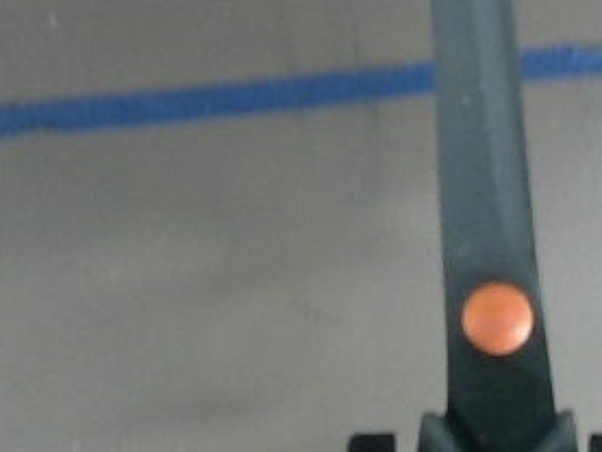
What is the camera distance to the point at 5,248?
0.32 m

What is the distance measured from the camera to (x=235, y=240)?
1.025 ft

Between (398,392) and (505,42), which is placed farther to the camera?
(398,392)

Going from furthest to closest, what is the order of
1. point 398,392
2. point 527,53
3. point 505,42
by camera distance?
point 398,392 → point 527,53 → point 505,42

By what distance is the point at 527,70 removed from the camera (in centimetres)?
29.7

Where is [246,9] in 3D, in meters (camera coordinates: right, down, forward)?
(-0.016, -0.064, 0.300)

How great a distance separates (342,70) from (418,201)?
46 mm

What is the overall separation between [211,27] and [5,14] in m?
0.06

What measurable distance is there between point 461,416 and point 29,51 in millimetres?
204

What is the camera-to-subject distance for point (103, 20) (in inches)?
11.92

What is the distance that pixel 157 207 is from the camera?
0.31 metres

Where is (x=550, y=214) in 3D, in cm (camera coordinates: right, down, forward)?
(7.8, -0.4, 30.7)

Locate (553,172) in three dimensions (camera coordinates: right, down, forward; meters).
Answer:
(0.078, -0.016, 0.304)

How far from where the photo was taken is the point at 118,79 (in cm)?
30.4

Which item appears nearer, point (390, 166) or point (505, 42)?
point (505, 42)

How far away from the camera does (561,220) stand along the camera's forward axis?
30.7 cm

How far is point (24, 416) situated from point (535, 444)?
0.22m

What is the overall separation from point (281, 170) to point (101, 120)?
0.180 feet

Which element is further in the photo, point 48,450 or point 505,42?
point 48,450

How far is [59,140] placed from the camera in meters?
0.31

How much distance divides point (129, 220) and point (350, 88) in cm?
7.8

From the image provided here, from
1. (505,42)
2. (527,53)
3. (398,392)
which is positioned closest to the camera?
(505,42)

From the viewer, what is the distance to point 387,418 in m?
0.32
